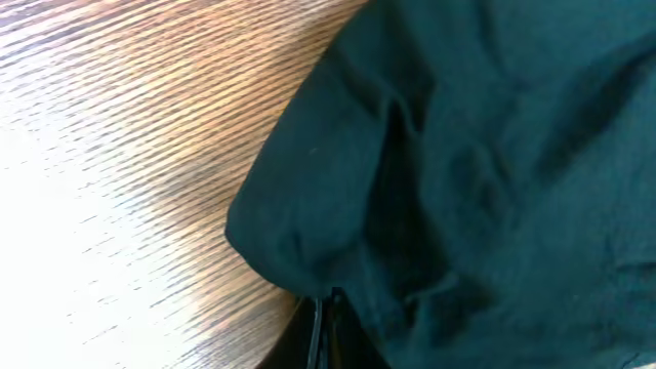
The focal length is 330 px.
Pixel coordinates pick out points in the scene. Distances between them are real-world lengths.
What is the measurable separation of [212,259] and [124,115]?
0.178 ft

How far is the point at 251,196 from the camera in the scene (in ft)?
0.38

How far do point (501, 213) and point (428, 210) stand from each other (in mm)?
38

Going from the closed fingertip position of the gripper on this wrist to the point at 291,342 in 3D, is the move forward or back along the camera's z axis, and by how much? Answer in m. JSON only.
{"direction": "back", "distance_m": 0.032}

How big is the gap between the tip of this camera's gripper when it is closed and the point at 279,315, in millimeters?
41

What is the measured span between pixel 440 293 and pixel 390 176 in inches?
2.26

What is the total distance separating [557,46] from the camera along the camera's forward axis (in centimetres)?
14.4

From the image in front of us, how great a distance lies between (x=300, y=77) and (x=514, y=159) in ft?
0.33

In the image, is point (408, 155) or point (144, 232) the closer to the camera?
point (144, 232)

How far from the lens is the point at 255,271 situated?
121 mm

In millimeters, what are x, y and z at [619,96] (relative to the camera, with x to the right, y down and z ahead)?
(138, -42, 157)

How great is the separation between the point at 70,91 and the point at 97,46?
1.5cm

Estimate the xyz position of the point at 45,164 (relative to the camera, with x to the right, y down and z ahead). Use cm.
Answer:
(-8.2, -0.6, 9.5)

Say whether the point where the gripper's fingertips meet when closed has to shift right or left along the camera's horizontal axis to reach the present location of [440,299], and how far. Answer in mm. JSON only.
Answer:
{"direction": "right", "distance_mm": 49}

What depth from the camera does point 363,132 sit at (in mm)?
124

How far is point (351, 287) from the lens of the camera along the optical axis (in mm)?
132

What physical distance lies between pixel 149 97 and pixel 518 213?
0.15 m

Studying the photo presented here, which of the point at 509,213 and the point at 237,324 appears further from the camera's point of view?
the point at 509,213

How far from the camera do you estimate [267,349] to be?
129mm

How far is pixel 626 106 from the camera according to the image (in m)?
0.16

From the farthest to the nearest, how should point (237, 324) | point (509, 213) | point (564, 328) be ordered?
point (564, 328)
point (509, 213)
point (237, 324)

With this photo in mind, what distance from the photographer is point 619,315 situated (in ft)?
0.58

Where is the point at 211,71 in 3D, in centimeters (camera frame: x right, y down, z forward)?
(-3.8, -3.7, 10.6)

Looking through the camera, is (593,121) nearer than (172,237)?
No

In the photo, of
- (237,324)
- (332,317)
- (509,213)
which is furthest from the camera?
(509,213)

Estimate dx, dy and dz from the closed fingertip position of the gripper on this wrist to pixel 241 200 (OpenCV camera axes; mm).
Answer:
(-29, -29, 20)

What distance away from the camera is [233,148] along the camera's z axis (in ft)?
0.37
